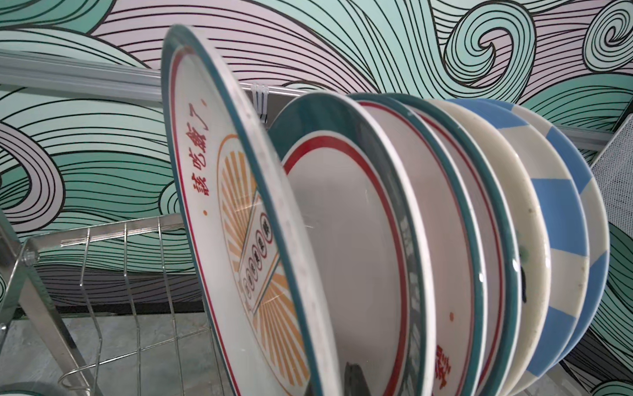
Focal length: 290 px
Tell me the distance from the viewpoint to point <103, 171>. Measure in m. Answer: 0.467 meters or so.
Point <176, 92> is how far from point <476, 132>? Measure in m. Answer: 0.156 meters
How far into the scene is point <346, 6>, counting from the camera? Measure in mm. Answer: It's roughly 393 millimeters from the lens.
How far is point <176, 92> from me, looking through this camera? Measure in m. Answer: The depth is 0.157 meters.
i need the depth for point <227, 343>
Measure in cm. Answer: Maybe 20.3 centimeters.
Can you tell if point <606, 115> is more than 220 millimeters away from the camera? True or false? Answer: True.
